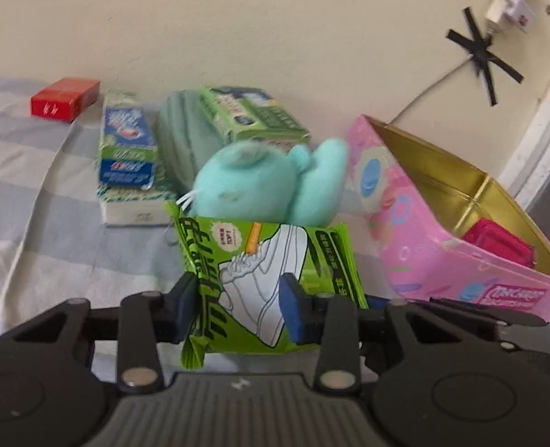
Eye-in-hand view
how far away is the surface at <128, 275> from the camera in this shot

198 mm.

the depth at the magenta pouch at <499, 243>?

350 mm.

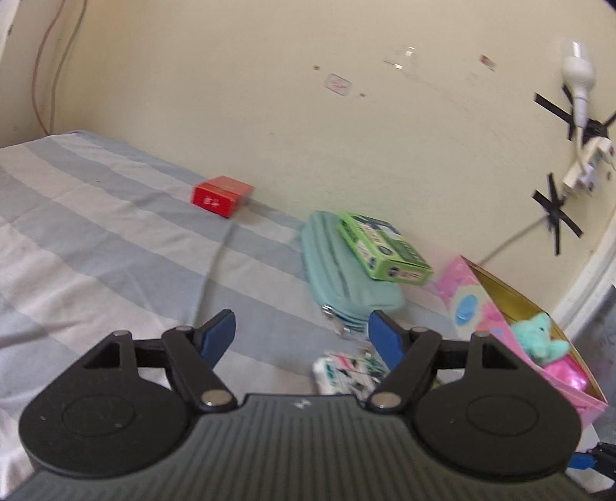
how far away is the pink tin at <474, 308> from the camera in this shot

334 mm.

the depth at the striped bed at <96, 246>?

199 mm.

